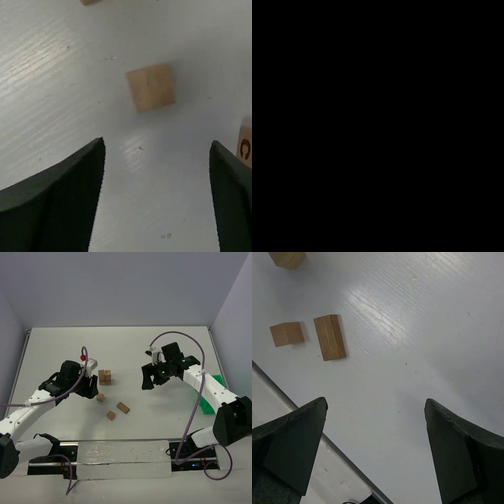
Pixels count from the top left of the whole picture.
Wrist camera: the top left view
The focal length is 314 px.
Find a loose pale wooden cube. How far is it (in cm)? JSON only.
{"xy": [150, 86], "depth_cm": 22.7}
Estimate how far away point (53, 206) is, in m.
0.086
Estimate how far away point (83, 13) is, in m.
0.240
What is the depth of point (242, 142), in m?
0.269
